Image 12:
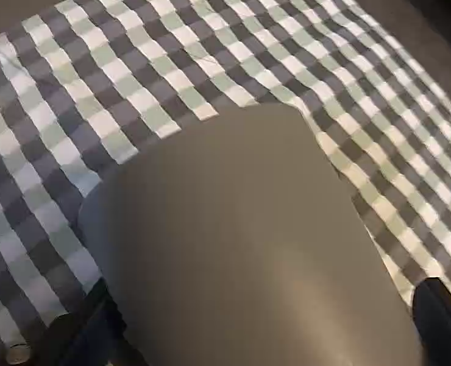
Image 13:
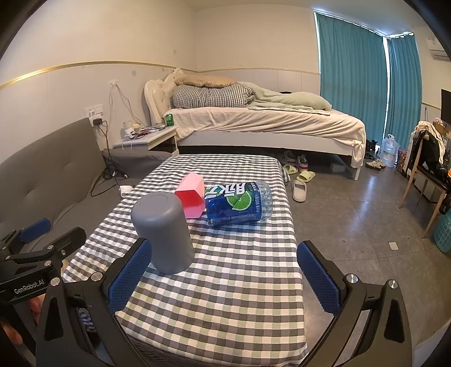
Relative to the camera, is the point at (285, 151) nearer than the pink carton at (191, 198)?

nope

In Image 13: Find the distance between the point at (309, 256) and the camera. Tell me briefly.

Approximately 8.5 cm.

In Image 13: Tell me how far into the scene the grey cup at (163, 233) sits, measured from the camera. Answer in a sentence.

It's 18.9 cm away.

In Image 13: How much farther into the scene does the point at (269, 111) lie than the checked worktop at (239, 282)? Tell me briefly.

116.1 cm more distance.

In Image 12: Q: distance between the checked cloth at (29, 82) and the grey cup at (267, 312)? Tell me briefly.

~12.7 cm

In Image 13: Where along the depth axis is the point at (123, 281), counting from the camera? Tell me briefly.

6.4 cm, roughly.

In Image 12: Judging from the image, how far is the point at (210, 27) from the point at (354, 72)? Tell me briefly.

About 7.6 cm.

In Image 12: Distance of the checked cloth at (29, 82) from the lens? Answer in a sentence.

I'd estimate 13.4 cm.

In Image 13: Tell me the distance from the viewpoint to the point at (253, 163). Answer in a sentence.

The depth is 55.2 cm.

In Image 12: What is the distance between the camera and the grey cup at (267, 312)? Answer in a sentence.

I'd say 6.9 cm.

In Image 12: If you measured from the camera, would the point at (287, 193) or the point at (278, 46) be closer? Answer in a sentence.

The point at (287, 193) is in front.

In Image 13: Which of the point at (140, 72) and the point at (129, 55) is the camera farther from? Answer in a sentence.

The point at (140, 72) is further away.

